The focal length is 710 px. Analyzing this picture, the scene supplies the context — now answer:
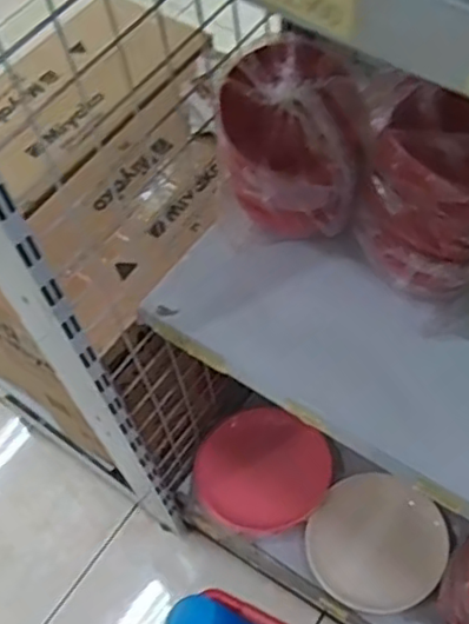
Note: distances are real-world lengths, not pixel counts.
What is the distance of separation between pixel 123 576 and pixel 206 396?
407 mm

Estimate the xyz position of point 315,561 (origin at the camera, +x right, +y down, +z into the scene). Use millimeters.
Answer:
(130, 404, 1109)

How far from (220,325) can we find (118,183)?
298 millimetres

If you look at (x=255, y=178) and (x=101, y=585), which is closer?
(x=255, y=178)

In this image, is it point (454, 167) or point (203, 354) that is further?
point (203, 354)

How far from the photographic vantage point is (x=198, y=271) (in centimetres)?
84.5

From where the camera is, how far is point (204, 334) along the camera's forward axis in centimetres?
80.4

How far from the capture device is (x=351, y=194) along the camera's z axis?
72.6cm

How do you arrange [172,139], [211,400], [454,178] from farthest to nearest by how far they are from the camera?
[211,400] → [172,139] → [454,178]

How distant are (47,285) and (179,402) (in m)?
0.530

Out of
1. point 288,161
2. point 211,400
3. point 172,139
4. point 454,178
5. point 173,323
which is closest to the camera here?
point 454,178

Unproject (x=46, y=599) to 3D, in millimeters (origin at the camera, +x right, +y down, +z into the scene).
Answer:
(-354, 544, 1320)

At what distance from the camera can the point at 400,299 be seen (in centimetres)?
77.1

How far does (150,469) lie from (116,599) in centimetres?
44.8

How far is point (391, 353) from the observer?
2.470 feet

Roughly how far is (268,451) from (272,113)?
1.975 feet

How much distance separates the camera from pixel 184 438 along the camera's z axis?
3.909 feet

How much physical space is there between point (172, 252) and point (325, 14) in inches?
25.00

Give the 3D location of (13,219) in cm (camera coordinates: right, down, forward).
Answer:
(-16.6, -6.9, 55.7)

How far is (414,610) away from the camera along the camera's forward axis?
1.062 metres

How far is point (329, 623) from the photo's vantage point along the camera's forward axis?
1.218m

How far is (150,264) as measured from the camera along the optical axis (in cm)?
96.1

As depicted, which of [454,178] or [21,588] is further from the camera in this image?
[21,588]
